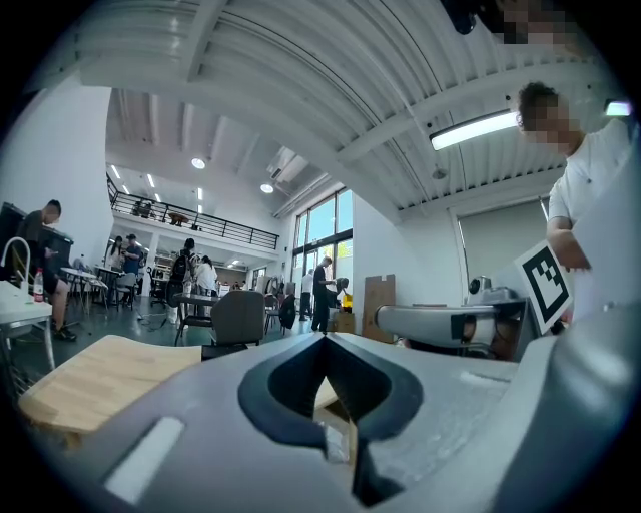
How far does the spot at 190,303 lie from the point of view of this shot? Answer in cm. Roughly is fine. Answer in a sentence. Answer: In camera coordinates, the spot at 190,303 has a depth of 136 centimeters.
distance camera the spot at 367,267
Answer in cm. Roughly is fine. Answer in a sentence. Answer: The range from the camera to the spot at 367,267 is 342 centimeters.
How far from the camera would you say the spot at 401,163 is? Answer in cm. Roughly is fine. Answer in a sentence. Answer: From the lens, the spot at 401,163 is about 177 centimeters away.
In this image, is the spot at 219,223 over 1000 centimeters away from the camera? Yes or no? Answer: No.
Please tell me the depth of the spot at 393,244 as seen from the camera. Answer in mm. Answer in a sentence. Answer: In camera coordinates, the spot at 393,244 has a depth of 3041 millimeters.
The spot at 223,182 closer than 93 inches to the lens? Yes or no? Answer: No.
